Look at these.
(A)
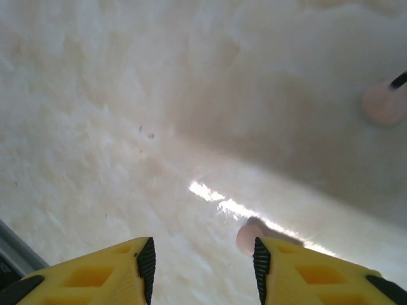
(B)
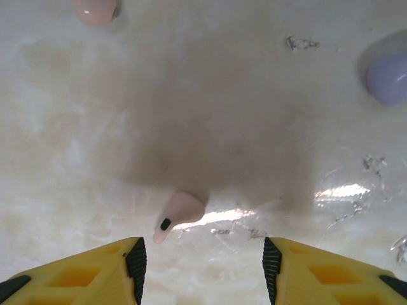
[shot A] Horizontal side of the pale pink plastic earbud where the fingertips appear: left
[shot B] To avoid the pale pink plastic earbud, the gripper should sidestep right.
